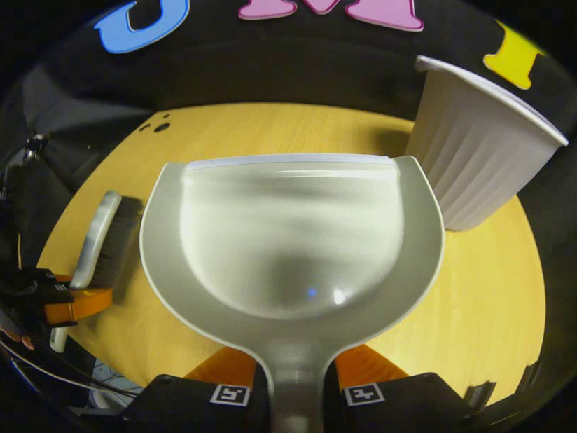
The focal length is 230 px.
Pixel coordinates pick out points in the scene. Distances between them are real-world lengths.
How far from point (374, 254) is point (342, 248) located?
24 mm

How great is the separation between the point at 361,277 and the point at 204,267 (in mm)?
111

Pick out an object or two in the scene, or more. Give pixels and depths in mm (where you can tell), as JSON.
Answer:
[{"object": "wooden desktop", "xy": [476, 310]}, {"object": "dustpan", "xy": [294, 240], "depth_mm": 156}, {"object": "white ribbed garbage bin", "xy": [476, 156]}]

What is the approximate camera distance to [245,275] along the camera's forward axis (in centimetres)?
14.8

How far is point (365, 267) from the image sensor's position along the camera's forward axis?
0.469 ft

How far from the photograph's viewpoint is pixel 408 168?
15.7 cm

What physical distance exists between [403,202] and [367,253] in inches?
2.18

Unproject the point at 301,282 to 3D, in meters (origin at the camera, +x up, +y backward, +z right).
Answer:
(-0.050, -0.144, 0.009)

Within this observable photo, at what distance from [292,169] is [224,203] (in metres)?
0.059

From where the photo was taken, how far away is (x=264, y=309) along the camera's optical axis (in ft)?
0.442

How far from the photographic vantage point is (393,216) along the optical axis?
157 millimetres

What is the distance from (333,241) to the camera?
0.154 metres

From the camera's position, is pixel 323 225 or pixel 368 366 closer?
pixel 368 366

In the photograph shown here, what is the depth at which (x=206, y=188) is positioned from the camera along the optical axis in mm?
168

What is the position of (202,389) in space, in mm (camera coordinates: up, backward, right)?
(-75, -57, -35)

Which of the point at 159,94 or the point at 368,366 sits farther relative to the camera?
the point at 159,94

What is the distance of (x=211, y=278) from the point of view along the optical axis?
146mm

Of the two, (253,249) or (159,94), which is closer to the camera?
(253,249)
